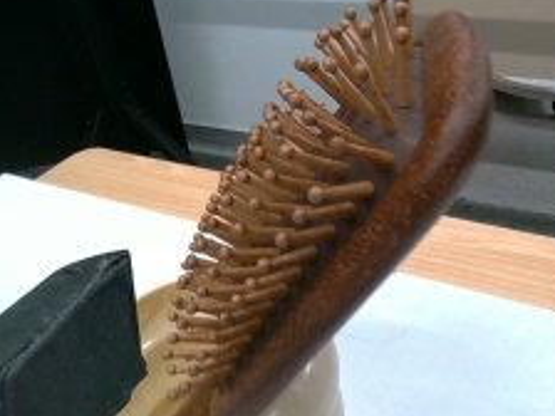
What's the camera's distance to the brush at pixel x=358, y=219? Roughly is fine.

0.11 metres

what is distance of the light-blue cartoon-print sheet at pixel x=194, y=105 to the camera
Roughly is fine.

not in frame

